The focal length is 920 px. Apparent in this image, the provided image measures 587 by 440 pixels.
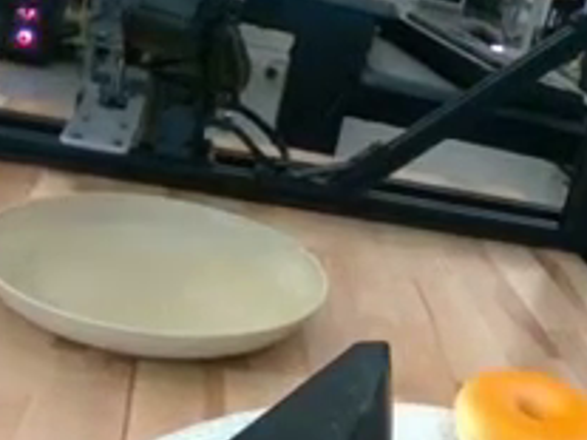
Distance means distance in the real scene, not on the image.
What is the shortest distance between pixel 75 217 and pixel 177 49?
193 millimetres

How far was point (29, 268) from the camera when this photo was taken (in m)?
0.468

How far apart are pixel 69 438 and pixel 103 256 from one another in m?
0.149

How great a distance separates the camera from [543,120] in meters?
0.799

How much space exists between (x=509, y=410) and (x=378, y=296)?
0.420ft

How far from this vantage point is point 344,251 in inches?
23.30

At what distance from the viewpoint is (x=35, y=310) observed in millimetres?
410

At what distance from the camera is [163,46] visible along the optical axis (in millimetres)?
678

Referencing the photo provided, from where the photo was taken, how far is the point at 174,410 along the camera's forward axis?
0.390m

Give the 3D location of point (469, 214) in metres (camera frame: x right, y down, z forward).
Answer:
(0.138, -0.005, 0.705)

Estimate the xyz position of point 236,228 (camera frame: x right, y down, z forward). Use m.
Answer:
(-0.031, 0.005, 0.555)

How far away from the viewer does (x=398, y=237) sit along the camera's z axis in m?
0.620

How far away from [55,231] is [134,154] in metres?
0.173

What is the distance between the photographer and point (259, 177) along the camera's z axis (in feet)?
2.247

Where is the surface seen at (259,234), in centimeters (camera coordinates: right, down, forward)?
(-1.8, 0.8, 55.3)

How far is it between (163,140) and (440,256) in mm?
223

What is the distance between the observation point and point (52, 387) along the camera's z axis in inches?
15.34
